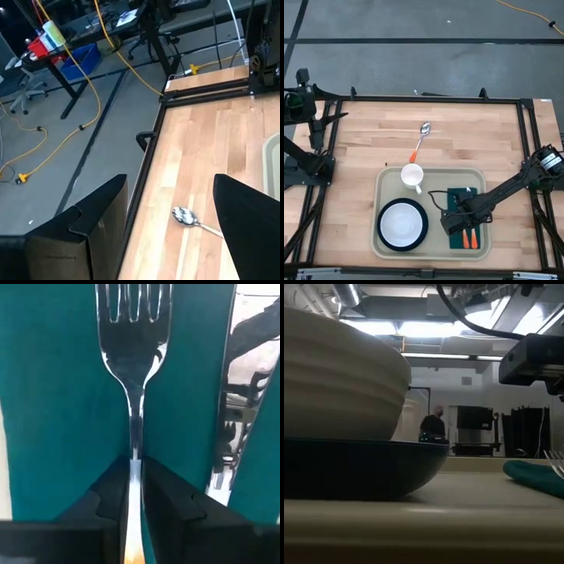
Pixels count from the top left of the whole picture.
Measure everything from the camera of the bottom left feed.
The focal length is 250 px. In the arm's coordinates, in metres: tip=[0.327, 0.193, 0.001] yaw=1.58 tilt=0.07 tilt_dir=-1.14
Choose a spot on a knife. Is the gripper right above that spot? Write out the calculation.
Knife: pixel (247, 377)
Spot straight below the gripper: (134, 463)
Gap right in the picture ≈ 0.040 m
Gap up in the picture ≈ 0.040 m
Picture right, in the arm's axes = (cos(yaw), sin(yaw)) = (cos(1.58), sin(1.58)) = (-0.009, 1.000)
Picture up, in the arm's axes = (-sin(yaw), cos(yaw)) = (-1.000, -0.009)
Move = gap right × picture right + gap up × picture up = 0.040 × (-0.009, 1.000) + 0.040 × (-1.000, -0.009) = (-0.040, 0.040) m
Target = tip + move = (0.327, 0.193) + (-0.040, 0.040) = (0.287, 0.233) m
Length of the move = √((-0.040)² + 0.040²) = 0.057 m
Lined up (within 0.02 m)? 0.057 ≥ 0.02, so no
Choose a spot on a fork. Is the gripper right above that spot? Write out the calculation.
Fork: pixel (132, 338)
Spot straight below the gripper: (134, 463)
Gap right in the picture ≈ -0.004 m
Gap up in the picture ≈ 0.053 m
Picture right, in the arm's axes = (cos(yaw), sin(yaw)) = (cos(1.58), sin(1.58)) = (-0.009, 1.000)
Picture up, in the arm's axes = (-sin(yaw), cos(yaw)) = (-1.000, -0.009)
Move = gap right × picture right + gap up × picture up = -0.004 × (-0.009, 1.000) + 0.053 × (-1.000, -0.009) = (-0.053, -0.004) m
Target = tip + move = (0.327, 0.193) + (-0.053, -0.004) = (0.274, 0.189) m
Length of the move = √((-0.053)² + (-0.004)²) = 0.053 m
Lined up (within 0.02 m)? 0.053 ≥ 0.02, so no
